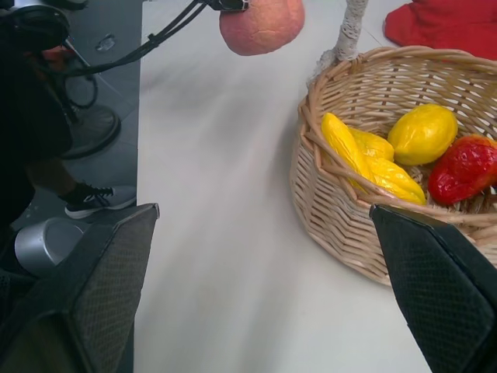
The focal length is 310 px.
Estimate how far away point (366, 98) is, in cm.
31.4
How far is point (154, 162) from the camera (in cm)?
35.5
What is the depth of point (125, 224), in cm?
7.6
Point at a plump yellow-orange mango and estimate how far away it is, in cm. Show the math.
Position in the image: (259, 30)
Opposite edges: (220, 27), (301, 27)
Span in pixels = 301 - 220 = 81 px
Physical span: about 7.2 cm
Distance = focal length * physical span / span in pixels = 310 * 7.2 / 81 = 27.6 cm
